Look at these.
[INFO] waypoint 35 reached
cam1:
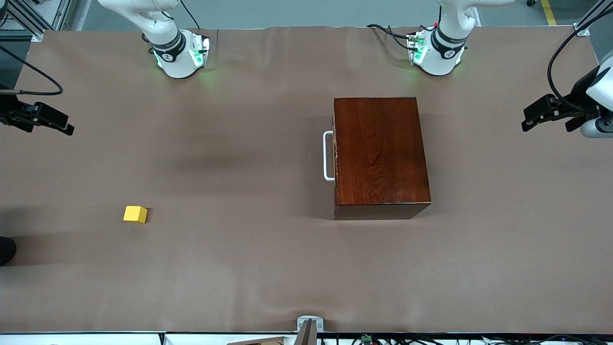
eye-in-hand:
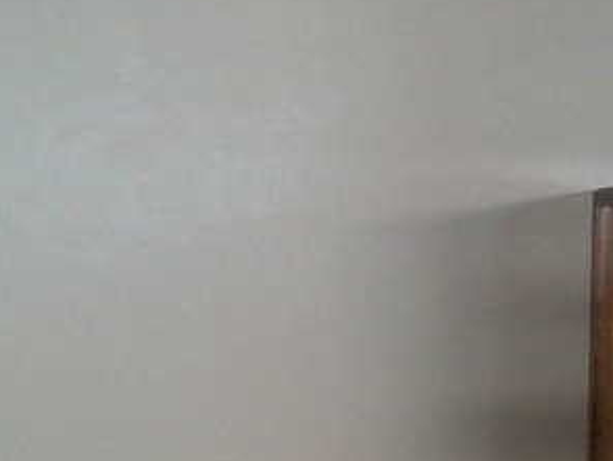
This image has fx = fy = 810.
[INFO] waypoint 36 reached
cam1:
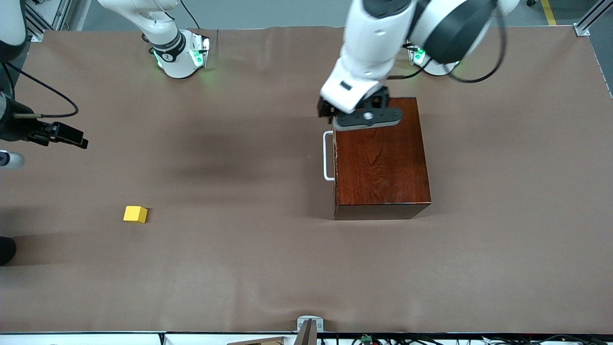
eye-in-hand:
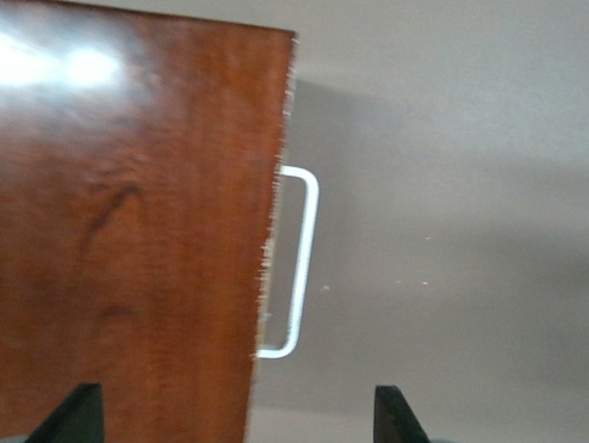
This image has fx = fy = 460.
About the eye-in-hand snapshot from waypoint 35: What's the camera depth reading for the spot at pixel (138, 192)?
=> 61.7 cm
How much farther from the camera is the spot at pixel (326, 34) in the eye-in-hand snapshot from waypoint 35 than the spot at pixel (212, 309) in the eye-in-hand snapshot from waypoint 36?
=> 26.8 cm
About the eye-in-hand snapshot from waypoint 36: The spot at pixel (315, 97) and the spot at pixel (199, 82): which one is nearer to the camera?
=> the spot at pixel (199, 82)
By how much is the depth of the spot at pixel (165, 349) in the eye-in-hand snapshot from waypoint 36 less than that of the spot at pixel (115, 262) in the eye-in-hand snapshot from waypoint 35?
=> 28.4 cm
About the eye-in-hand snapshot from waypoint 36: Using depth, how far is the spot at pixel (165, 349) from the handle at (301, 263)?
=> 24.4 cm
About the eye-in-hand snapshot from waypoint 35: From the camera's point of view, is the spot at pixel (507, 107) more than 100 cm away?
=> no
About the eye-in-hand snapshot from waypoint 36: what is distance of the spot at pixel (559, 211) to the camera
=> 56.7 cm
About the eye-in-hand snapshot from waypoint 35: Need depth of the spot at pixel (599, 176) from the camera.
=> 58.2 cm
